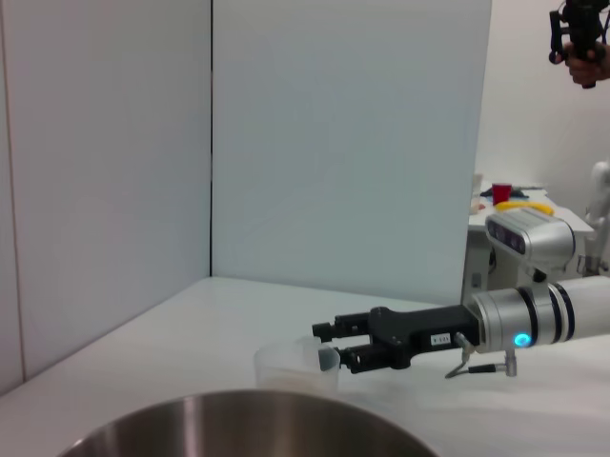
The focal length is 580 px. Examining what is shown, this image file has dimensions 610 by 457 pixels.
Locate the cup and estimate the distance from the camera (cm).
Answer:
(296, 364), 48.9 cm

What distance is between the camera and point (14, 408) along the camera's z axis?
0.534 metres

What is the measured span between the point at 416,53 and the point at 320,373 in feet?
1.715

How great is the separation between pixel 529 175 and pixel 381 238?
1.839m

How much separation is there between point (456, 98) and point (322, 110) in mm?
192

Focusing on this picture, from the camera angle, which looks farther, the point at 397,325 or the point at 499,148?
the point at 499,148

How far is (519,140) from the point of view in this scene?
8.124 feet

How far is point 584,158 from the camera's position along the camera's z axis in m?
2.423

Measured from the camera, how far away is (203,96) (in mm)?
890

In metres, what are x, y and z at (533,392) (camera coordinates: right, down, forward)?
(0.238, 0.164, 0.594)

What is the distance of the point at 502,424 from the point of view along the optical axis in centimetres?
53.3

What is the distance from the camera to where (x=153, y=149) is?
0.770 m

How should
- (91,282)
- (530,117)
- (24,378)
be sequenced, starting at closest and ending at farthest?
(24,378), (91,282), (530,117)

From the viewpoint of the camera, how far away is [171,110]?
0.803 metres

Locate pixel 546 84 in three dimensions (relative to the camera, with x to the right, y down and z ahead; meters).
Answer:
(1.019, -0.605, 2.409)

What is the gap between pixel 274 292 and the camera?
2.924 ft

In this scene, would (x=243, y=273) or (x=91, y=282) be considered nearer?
(x=91, y=282)

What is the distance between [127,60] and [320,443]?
1.694 ft
